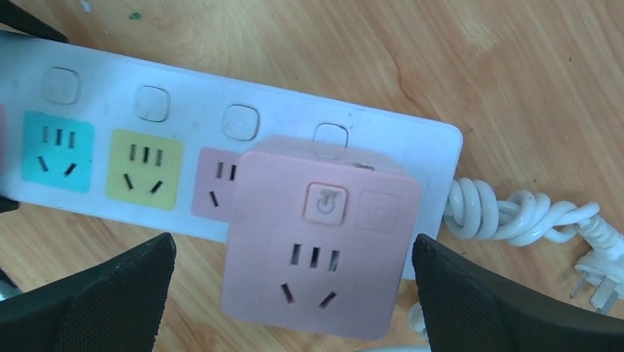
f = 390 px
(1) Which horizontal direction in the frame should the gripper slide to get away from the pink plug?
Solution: Left.
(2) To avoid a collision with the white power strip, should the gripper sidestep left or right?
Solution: Right.
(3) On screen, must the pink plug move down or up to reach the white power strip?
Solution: Up.
